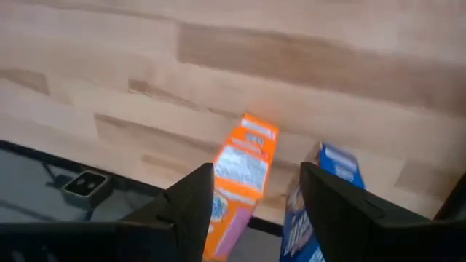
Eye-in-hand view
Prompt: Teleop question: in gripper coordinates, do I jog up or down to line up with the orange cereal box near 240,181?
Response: down

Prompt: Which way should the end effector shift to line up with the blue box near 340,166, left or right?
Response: right

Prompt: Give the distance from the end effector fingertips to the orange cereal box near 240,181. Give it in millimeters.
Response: 55 millimetres

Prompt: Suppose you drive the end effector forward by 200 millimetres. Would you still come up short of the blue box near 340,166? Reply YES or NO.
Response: NO

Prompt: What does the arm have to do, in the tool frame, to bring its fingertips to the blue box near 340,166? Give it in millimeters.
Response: right by 87 millimetres, down by 53 millimetres and forward by 102 millimetres

